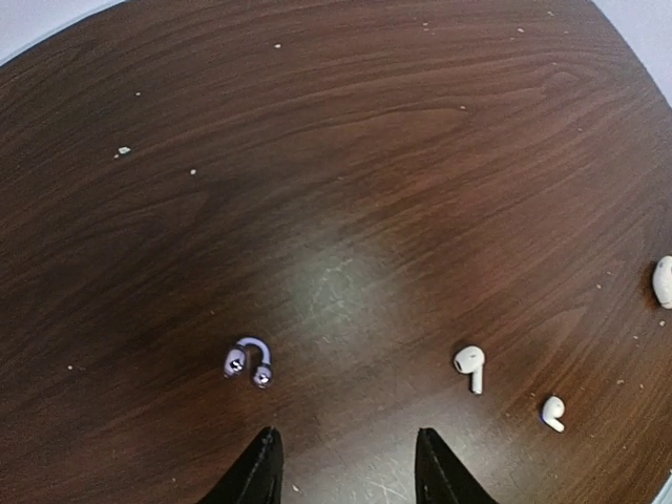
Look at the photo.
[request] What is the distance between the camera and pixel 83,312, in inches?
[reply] Roughly 6.7 in
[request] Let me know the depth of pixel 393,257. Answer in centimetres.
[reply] Roughly 21.7 cm
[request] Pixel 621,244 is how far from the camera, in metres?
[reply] Roughly 0.269 m
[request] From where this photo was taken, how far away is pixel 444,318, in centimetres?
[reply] Roughly 21.6 cm
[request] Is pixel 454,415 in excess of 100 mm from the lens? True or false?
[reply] True
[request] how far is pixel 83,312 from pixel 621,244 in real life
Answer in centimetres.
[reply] Roughly 43.6 cm
